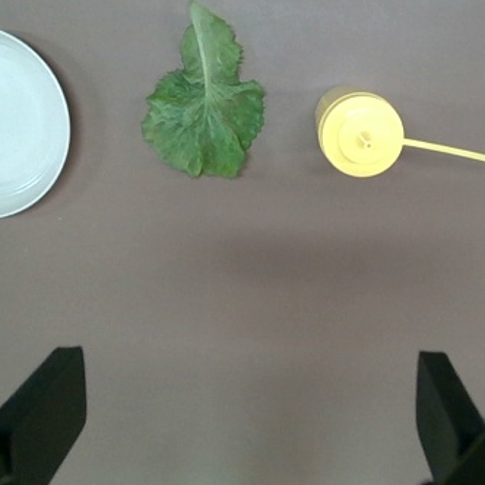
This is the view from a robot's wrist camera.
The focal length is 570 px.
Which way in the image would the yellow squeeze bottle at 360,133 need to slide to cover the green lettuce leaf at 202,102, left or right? left
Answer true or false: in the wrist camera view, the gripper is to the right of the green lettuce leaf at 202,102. true
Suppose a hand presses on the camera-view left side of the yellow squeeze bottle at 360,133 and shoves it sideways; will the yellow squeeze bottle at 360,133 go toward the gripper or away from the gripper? away from the gripper
